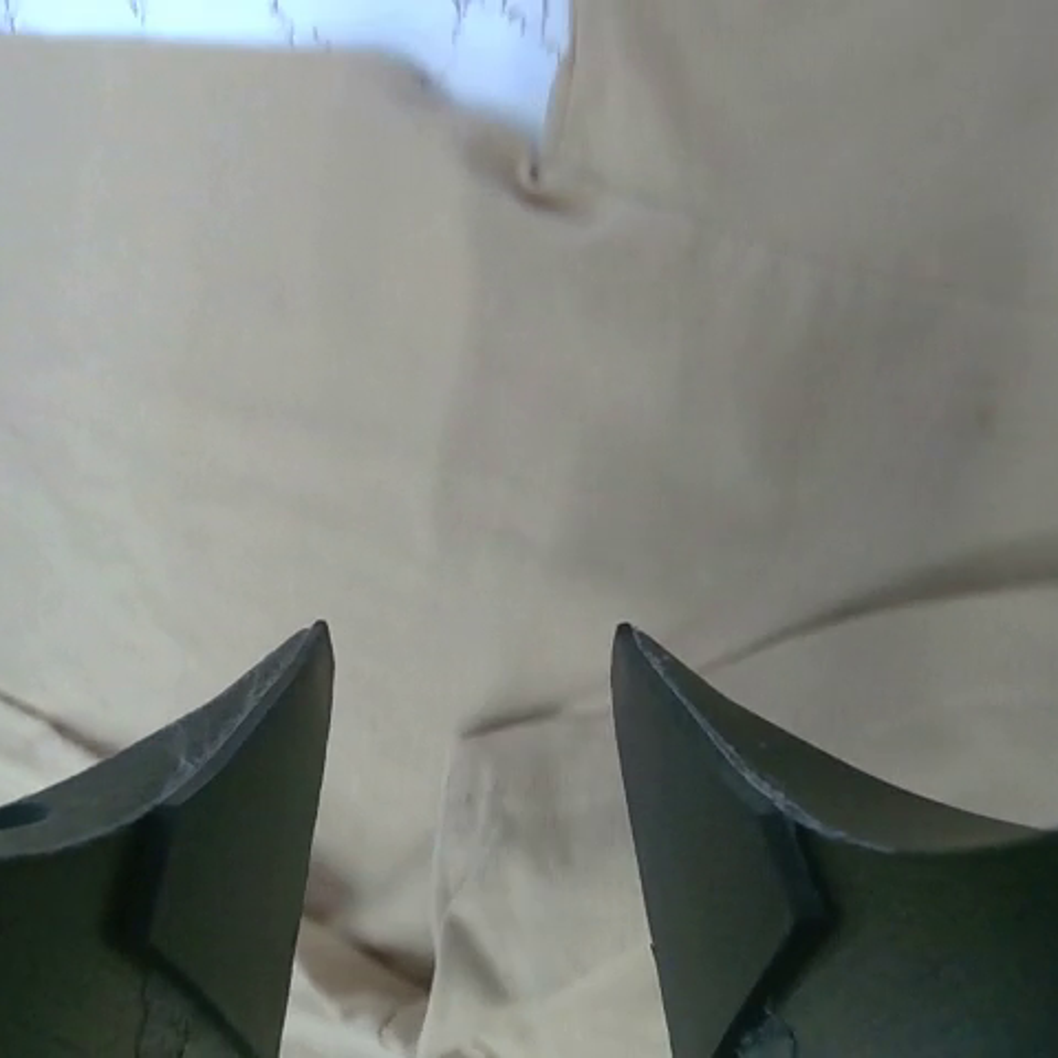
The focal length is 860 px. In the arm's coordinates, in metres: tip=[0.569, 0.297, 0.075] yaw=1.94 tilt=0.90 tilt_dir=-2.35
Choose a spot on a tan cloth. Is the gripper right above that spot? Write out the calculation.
Tan cloth: pixel (188, 353)
Going straight down, the gripper lands at: (579, 606)
Gap right in the picture ≈ -0.116 m
Gap up in the picture ≈ 0.064 m
Picture right, in the arm's axes = (cos(yaw), sin(yaw)) = (cos(1.94), sin(1.94)) = (-0.361, 0.933)
Picture up, in the arm's axes = (-sin(yaw), cos(yaw)) = (-0.933, -0.361)
Move = gap right * picture right + gap up * picture up = -0.116 * (-0.361, 0.933) + 0.064 * (-0.933, -0.361) = (-0.018, -0.131) m
New position = tip + move = (0.569, 0.297) + (-0.018, -0.131) = (0.551, 0.166) m
Distance to move = sqrt((-0.018)^2 + (-0.131)^2) = 0.132 m
Lined up (within 0.02 m)? 0.132 >= 0.02, so no
